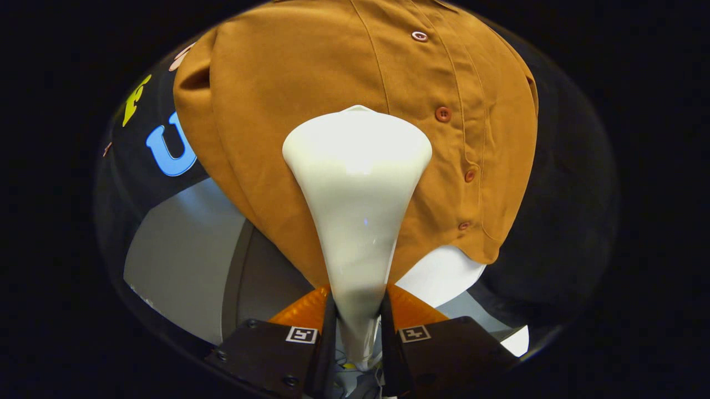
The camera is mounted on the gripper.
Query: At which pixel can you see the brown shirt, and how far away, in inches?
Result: x=288, y=83, 4 inches
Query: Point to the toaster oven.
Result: I don't see the toaster oven anywhere in the frame.
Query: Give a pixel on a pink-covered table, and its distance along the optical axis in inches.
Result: The camera can't see the pink-covered table from here.
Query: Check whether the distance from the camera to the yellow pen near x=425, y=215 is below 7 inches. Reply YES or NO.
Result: This image doesn't seem to have a yellow pen in it.
